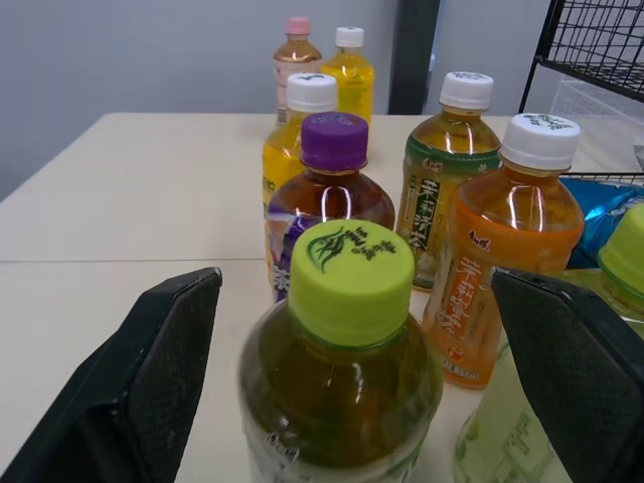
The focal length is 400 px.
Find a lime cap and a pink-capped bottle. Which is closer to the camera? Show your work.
Lime cap: pixel (352, 266), depth ≈ 8.9 cm
Pink-capped bottle: pixel (296, 57), depth ≈ 46.1 cm
Depths: 8.9 < 46.1
Closer to the camera: lime cap
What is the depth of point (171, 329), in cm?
7.1
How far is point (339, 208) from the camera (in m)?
0.174
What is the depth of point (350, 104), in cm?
42.0
